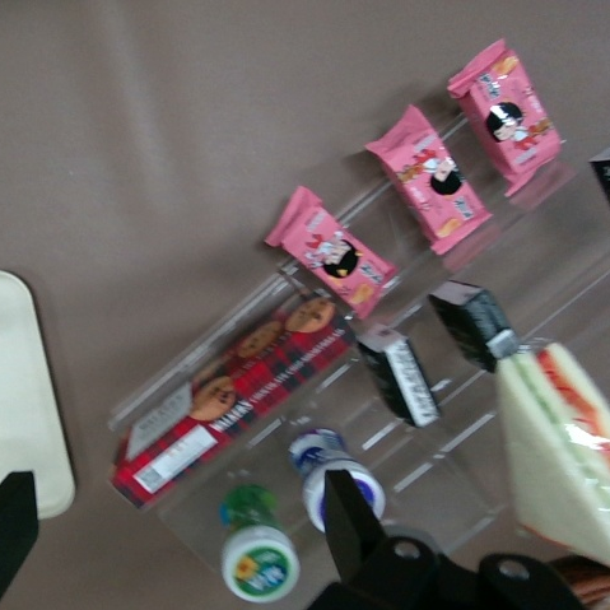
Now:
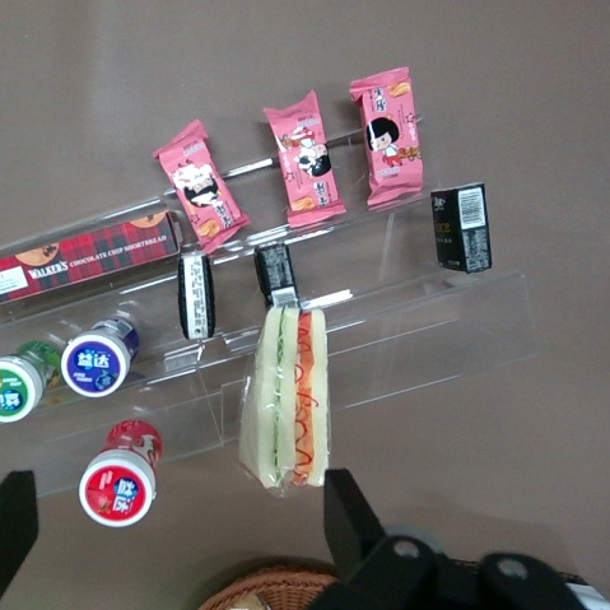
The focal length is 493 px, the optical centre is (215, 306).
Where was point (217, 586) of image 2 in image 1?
out of view
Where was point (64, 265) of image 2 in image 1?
[246, 404]
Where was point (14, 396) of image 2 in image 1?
[275, 570]
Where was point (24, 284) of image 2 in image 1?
[213, 442]
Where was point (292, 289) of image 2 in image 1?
[508, 331]
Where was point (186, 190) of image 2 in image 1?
[325, 266]
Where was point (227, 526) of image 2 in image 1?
[465, 563]
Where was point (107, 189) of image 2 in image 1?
[218, 291]
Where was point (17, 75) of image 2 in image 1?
[78, 217]
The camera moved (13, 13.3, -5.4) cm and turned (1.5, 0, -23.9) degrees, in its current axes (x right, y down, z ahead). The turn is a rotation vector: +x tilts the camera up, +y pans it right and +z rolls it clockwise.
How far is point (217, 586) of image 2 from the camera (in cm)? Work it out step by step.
In image 1: out of view, so can't triangulate
Estimated depth ≈ 63.0 cm
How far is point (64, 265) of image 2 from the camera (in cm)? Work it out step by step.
In image 1: (246, 404)
Lens distortion: small
With the camera's turn undone = (246, 404) rotated by (-1.5, 0, 23.9) degrees = (201, 421)
Shift in y = 421 − 265 = 156 px
Pixels from centre = 421 − 306 = 115 px
Depth = (focal length × move down − pixels from centre × move ahead) ÷ shift = (493 × 13.3 − 115 × (-5.4)) ÷ 156 = (6556.9 − (-621)) ÷ 156 = 7177.9 ÷ 156 = 46.0 cm
